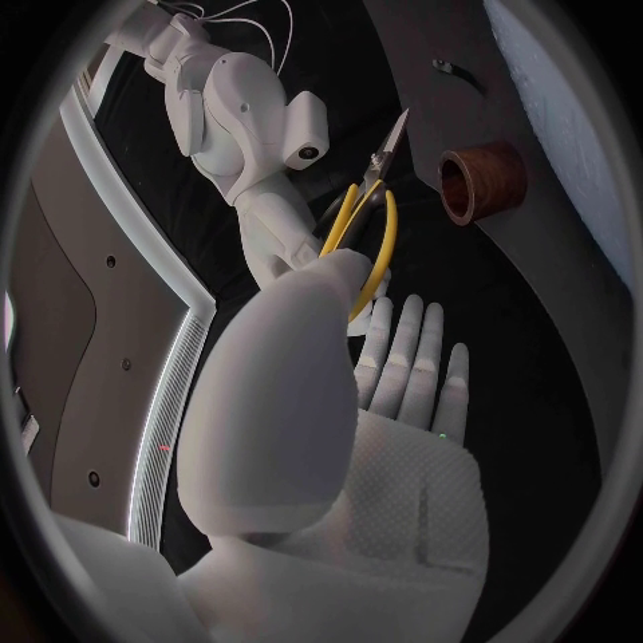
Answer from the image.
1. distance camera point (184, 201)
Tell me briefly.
Along the camera's viewing axis, point (184, 201) is 927 millimetres out.
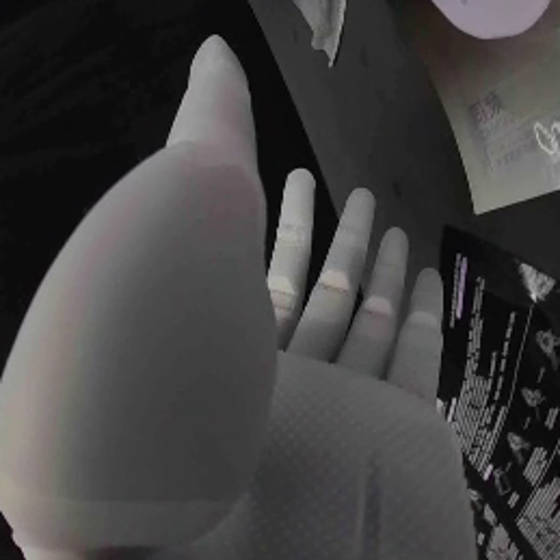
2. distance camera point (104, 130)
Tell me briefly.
Along the camera's viewing axis, point (104, 130) is 659 millimetres out.
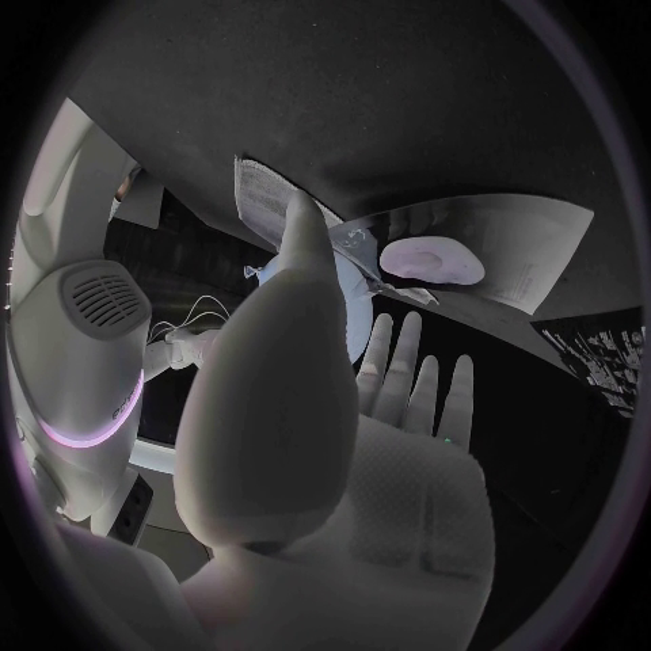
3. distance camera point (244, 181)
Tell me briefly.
Along the camera's viewing axis, point (244, 181) is 150 millimetres out.
